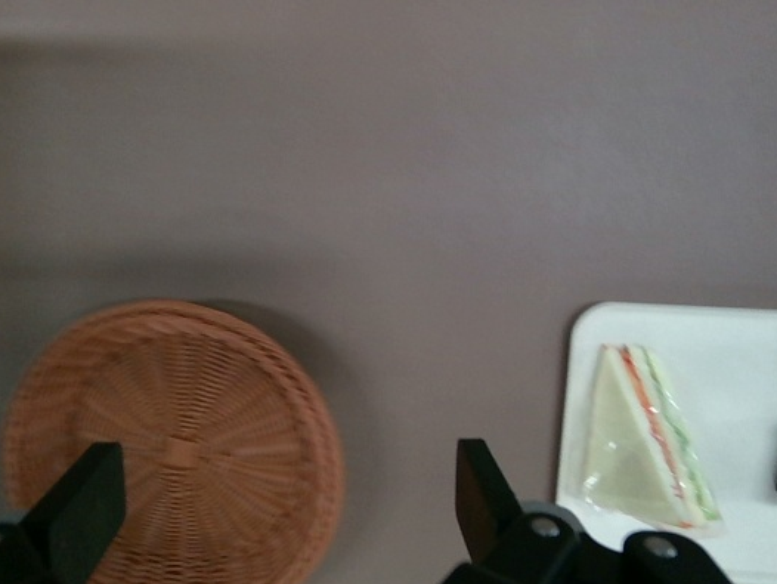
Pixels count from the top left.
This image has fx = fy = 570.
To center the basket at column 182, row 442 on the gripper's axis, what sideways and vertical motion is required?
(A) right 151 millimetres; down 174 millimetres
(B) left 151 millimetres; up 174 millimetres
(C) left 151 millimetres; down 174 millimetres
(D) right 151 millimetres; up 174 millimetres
(C) left 151 millimetres; down 174 millimetres
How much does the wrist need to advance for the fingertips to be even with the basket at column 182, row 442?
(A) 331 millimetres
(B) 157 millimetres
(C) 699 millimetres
(A) 331 millimetres
